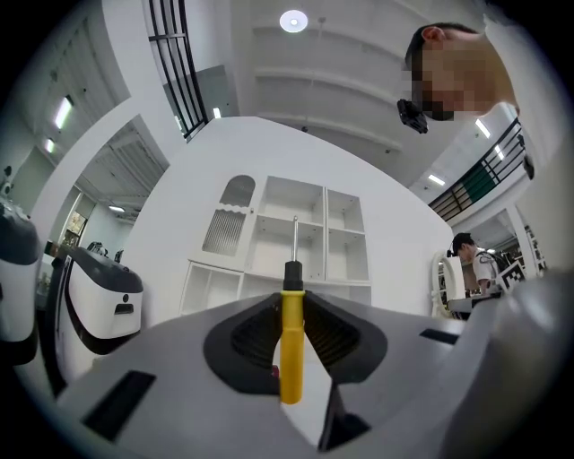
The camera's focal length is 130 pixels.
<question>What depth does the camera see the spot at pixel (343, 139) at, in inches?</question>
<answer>157.5 in.</answer>
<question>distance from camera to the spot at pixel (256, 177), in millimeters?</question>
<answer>832 mm.</answer>
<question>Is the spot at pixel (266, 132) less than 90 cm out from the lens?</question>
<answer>No.</answer>
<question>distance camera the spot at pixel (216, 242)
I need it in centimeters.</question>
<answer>63.1 cm.</answer>
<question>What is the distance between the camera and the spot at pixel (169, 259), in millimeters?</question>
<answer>836 mm.</answer>
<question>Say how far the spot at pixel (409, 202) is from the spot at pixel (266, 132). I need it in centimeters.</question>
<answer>207.6 cm.</answer>
